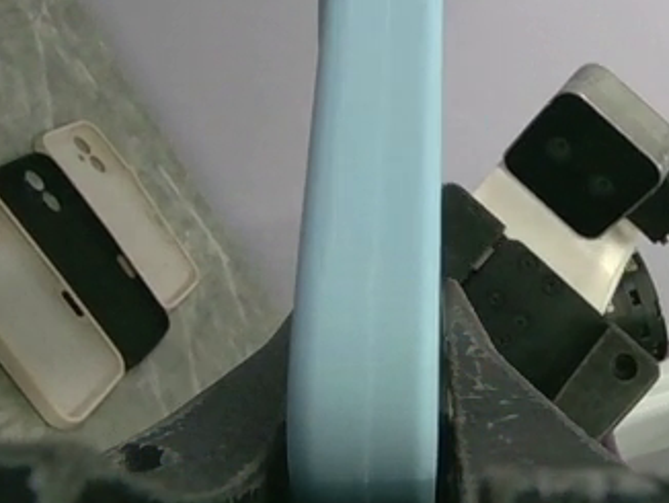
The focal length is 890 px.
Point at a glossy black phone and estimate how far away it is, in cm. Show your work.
Location: (33, 185)
Edge pixels: (13, 161), (154, 345)
Span in the image = sqrt((154 - 13)^2 + (345 - 161)^2) = 232 px
Physical span: about 15.2 cm
Distance from the camera = focal length * physical span / span in the image = 890 * 15.2 / 232 = 58.3 cm
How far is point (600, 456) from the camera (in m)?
0.076
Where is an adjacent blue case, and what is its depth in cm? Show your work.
Location: (366, 323)
Edge pixels: (304, 197), (438, 199)
Span in the image = sqrt((438 - 304)^2 + (199 - 197)^2) = 134 px
Physical span: about 1.2 cm
Distance from the camera = focal length * physical span / span in the image = 890 * 1.2 / 134 = 8.0 cm
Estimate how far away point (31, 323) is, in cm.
51.0
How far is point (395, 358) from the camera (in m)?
0.072
